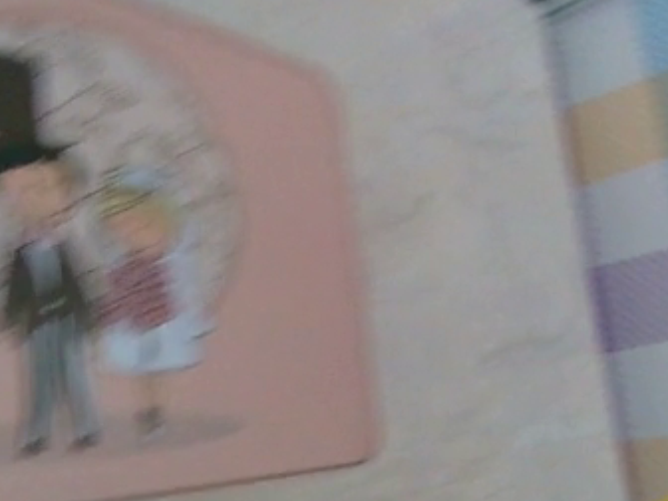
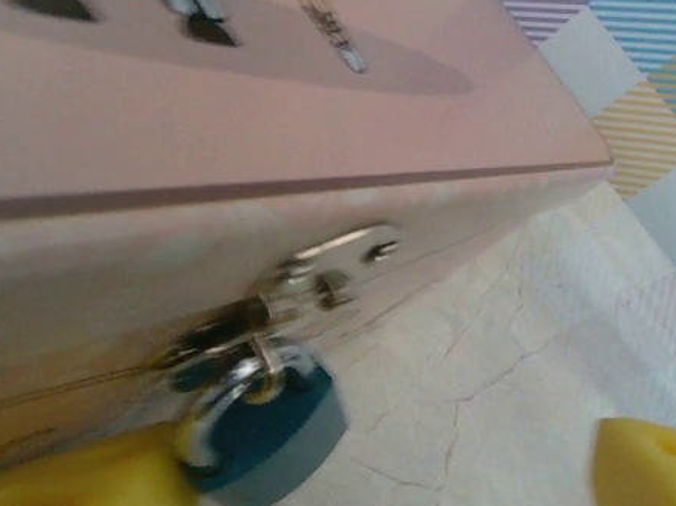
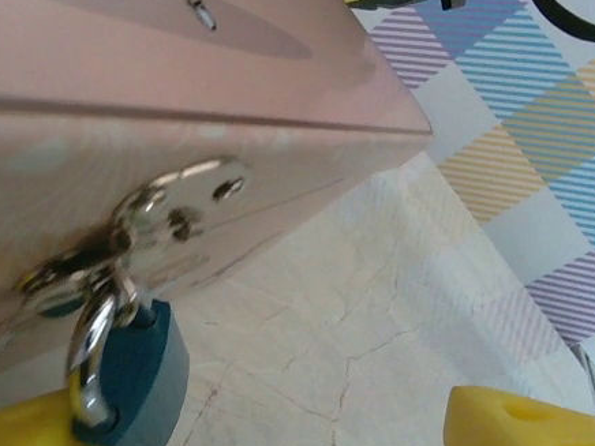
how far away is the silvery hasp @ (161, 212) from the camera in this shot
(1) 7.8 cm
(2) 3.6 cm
1

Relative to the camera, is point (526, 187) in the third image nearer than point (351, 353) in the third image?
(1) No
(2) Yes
1

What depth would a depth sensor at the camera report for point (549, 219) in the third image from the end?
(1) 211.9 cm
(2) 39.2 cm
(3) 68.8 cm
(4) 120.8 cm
3

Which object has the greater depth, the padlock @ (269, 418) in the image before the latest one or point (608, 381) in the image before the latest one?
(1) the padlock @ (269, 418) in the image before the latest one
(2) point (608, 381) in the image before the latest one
2

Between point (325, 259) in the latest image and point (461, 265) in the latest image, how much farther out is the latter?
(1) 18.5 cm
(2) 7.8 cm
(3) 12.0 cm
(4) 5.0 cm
1

